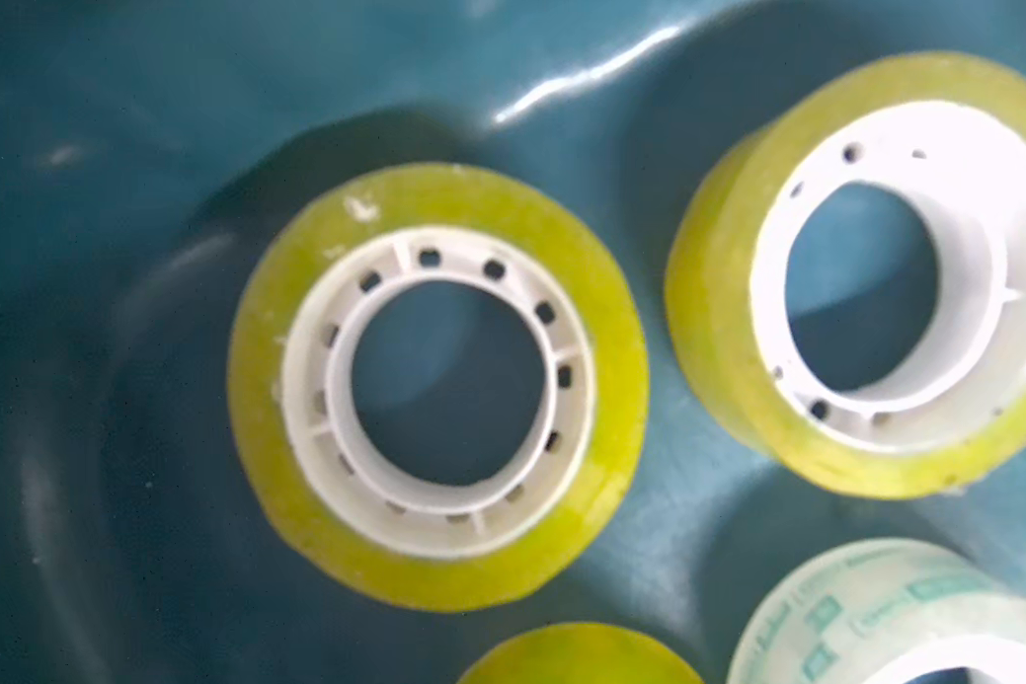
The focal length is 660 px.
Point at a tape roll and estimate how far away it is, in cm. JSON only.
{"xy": [936, 127], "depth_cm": 8.0}
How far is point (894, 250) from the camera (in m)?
0.09
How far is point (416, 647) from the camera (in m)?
0.10
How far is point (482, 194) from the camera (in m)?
0.08
